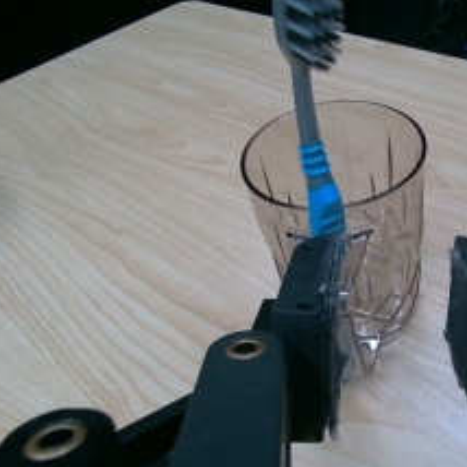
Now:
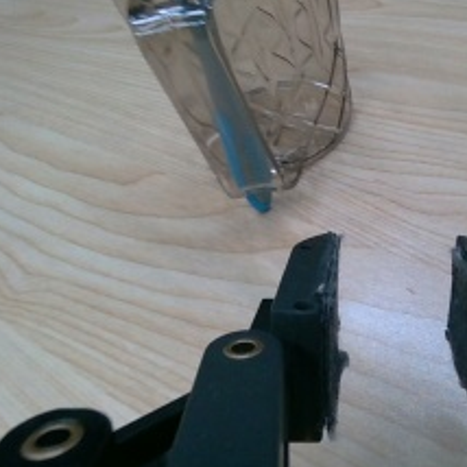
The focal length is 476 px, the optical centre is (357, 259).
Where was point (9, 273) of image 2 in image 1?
[130, 400]
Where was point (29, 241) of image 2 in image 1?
[147, 371]
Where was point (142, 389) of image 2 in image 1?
out of view
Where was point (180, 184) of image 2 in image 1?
hidden
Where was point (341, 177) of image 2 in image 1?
[406, 361]
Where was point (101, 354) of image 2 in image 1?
out of view
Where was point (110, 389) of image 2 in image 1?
out of view
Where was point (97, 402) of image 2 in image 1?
out of view
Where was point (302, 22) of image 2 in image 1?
[400, 264]
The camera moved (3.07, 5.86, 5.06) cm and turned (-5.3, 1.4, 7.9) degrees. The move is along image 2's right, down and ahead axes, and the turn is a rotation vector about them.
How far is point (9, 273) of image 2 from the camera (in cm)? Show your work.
In image 1: (130, 400)
Lens distortion: small
Corrected for the turn = (130, 400) rotated by (5.3, -1.4, -7.9) degrees = (140, 385)
Parallax in x = 140 - 9 = 131 px
Pixels from centre = 140 - 357 = -217 px
Depth = (focal length * move right - pixels from centre * move ahead) / parallax = (476 * 3.07 - (-217) * 5.06) / 131 = (1461.32 - (-1098.02)) / 131 = 2559.34 / 131 = 19.5 cm
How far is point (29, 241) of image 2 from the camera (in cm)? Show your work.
In image 1: (147, 371)
Lens distortion: small
Corrected for the turn = (147, 371) rotated by (5.3, -1.4, -7.9) degrees = (152, 355)
Parallax in x = 152 - 29 = 123 px
Pixels from centre = 152 - 357 = -205 px
Depth = (focal length * move right - pixels from centre * move ahead) / parallax = (476 * 3.07 - (-205) * 5.06) / 123 = (1461.32 - (-1037.3)) / 123 = 2498.62 / 123 = 20.3 cm
